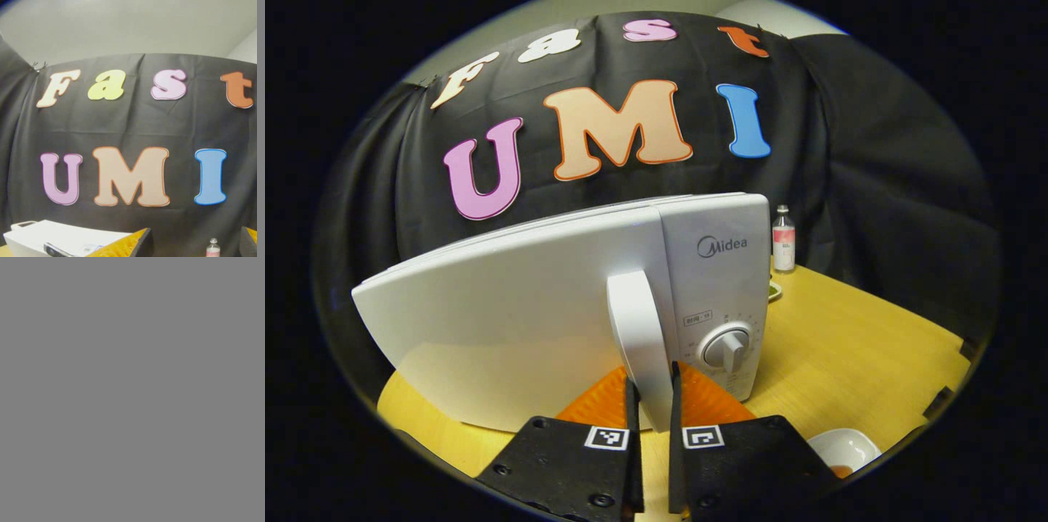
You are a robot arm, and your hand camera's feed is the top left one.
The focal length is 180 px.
How far off is the pink label at (212, 254) from whoever took this picture in cm? No need to be exact. Answer in JSON. Answer: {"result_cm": 48}
quick q: the surface at (140, 213) under 160cm from the cam? Answer in JSON. Answer: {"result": true}
What is the direct line distance between the surface at (196, 85) and the pink label at (212, 254) in cm? No need to be exact. Answer in JSON. Answer: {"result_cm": 95}
distance the surface at (236, 142) and the surface at (216, 82)
[cm] No need to be exact. Answer in JSON. Answer: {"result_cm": 40}
Along the viewing direction, how far away is the surface at (71, 48) in cm? No need to be exact. Answer in JSON. Answer: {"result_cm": 203}
Looking at this photo, what's the depth of the surface at (194, 217) in cm? No need to be exact. Answer in JSON. Answer: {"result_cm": 68}
The surface at (236, 142) is how far from the camera in cm? No need to be exact. Answer in JSON. Answer: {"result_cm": 75}
